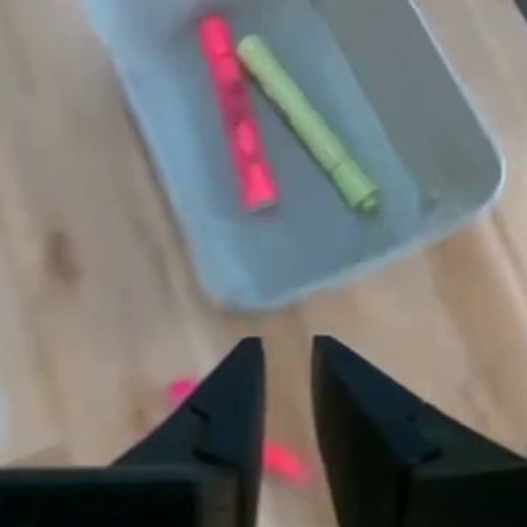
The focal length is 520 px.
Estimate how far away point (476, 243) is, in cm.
29.2
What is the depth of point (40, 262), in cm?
30.0
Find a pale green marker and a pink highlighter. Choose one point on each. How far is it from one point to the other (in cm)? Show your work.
Pale green marker: at (354, 186), depth ≈ 28.4 cm
Pink highlighter: at (259, 191), depth ≈ 28.5 cm
Offset in the image plane ≈ 5.3 cm
Depth offset = 28.5 − 28.4 = 0.1 cm
Straight-line distance = √(offset in the image plane² + depth offset²) = √(5.3² + 0.1²) = 5.3 cm
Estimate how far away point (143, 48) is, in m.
0.311
